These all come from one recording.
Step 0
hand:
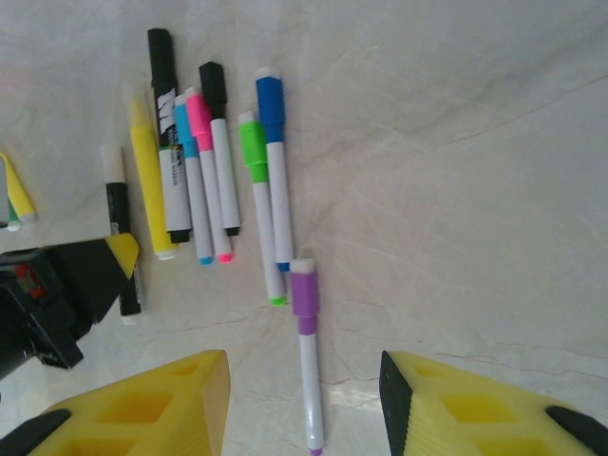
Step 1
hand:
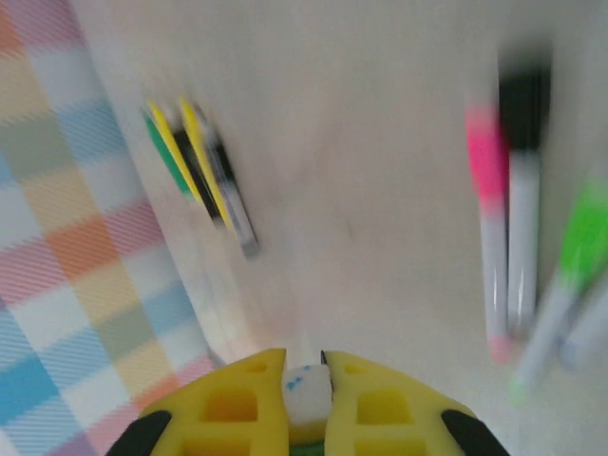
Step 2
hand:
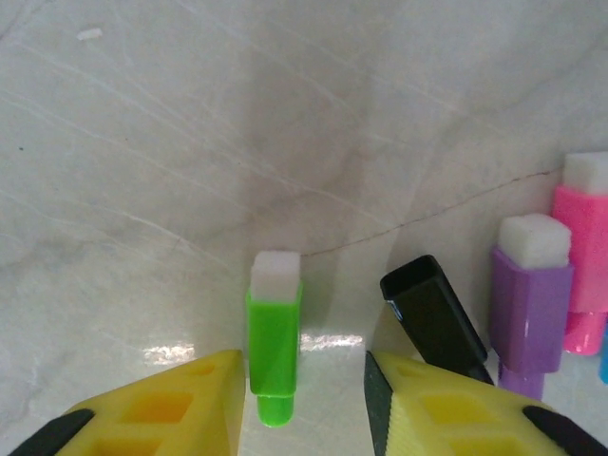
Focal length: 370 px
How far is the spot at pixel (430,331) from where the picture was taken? 7.8 centimetres
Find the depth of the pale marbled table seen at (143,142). 7.8 centimetres
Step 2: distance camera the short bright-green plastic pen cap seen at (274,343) 7.9 centimetres
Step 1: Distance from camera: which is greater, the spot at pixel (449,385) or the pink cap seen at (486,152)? the spot at pixel (449,385)
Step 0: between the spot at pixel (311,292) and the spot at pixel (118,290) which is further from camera the spot at pixel (118,290)
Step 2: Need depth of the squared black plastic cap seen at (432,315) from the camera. 7.7 centimetres
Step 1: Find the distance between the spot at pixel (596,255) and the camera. 12.1 centimetres
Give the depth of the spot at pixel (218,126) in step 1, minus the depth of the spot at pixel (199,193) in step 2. 23.8 centimetres
